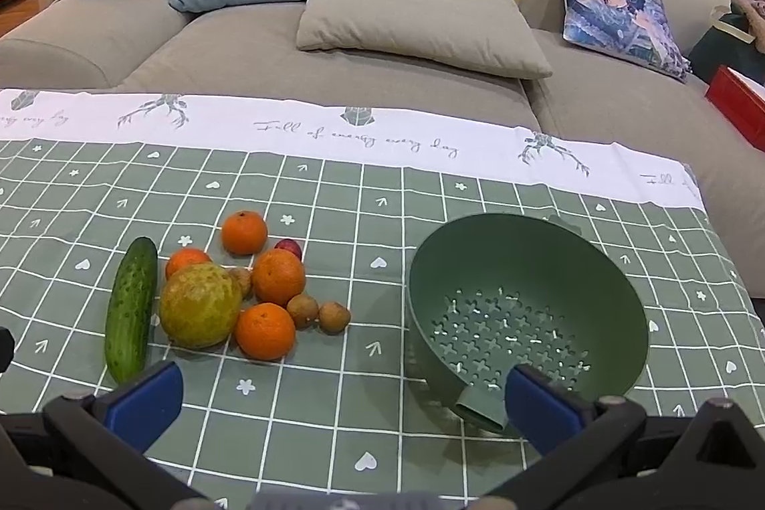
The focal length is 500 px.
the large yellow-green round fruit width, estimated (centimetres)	6.1
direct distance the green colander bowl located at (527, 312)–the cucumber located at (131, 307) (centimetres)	34.7
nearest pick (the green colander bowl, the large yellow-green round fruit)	large yellow-green round fruit
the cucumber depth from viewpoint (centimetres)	37.4
